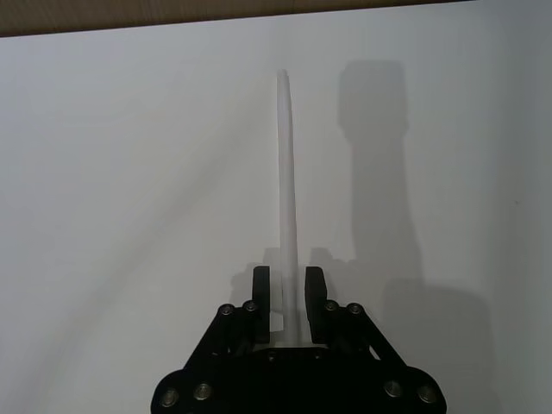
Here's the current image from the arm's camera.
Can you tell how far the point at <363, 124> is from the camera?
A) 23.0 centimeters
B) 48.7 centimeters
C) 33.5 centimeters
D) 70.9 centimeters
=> A)
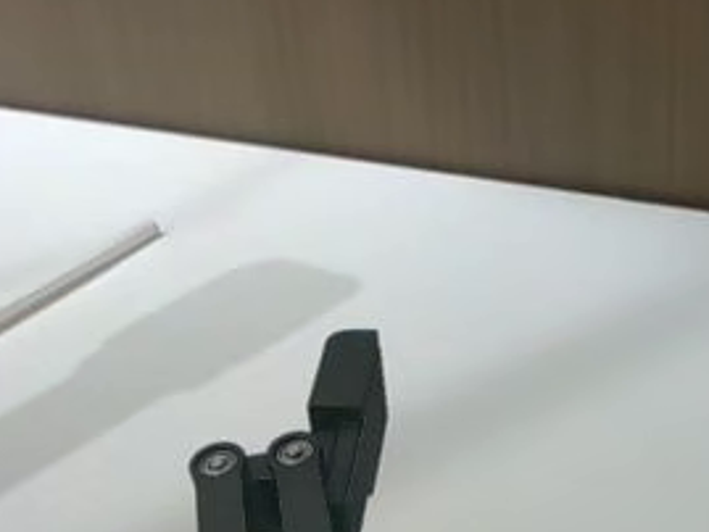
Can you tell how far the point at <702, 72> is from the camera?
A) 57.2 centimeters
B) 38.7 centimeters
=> B)
